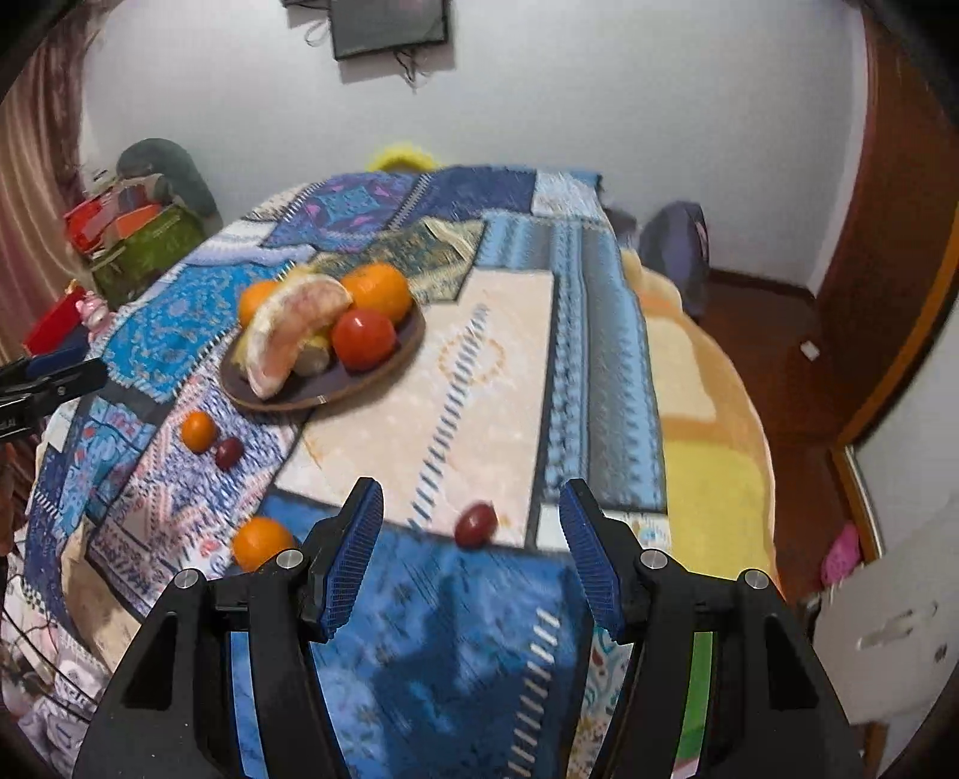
camera frame: the location of the dark grape at pixel x=228, y=452 relative to the pomelo wedge at pixel x=287, y=335, as left/right, up/down, forward/back distances?
Answer: left by 4.3 cm, down by 8.7 cm, back by 2.1 cm
Which way across the photo must the dark round plate at pixel x=390, y=354 be dragged so that it reaches the dark grape? Answer right or left.
Answer: left
Does the red tomato at pixel x=364, y=338 measure less than 3 cm in width?
Answer: no
How should the red tomato at pixel x=364, y=338 be displaced, using the camera's left/right, up/down and forward/back directions, so that it sits where the dark round plate at pixel x=390, y=354 is?
Answer: right by 1.5 cm, down by 1.0 cm, forward by 2.0 cm
